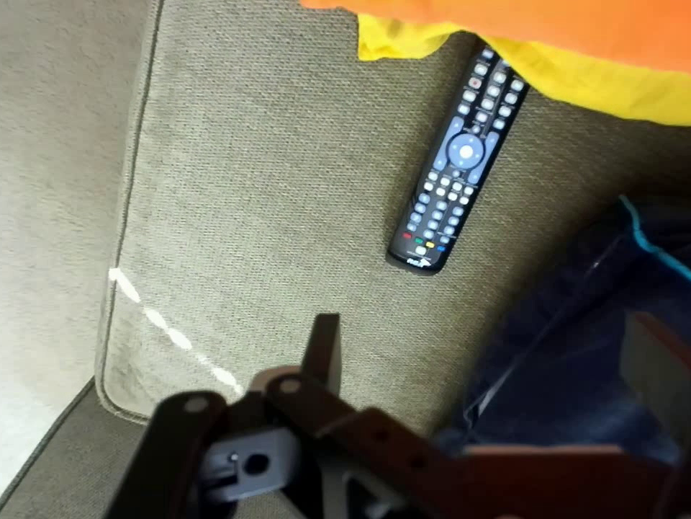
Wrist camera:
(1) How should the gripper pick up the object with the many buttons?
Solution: Grip it gently by its long sides.
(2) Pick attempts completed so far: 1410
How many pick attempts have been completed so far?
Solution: 1410 pick attempts have been completed so far.
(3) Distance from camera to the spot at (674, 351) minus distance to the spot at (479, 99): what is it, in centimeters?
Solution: -24.0 centimetres, approximately.
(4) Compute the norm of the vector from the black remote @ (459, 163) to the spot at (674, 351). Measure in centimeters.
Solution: I'd say 27.6 centimetres.
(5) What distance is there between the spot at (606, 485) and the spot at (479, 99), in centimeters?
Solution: Close to 32.4 centimetres.
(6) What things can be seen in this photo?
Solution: There is a remote control, a fabric cushion, orange and yellow cloth, dark blue fabric and part of a gripper.
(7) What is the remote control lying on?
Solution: A beige-grey fabric cushion.
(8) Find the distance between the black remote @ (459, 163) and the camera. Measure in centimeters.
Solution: Maybe 38.6 centimetres.
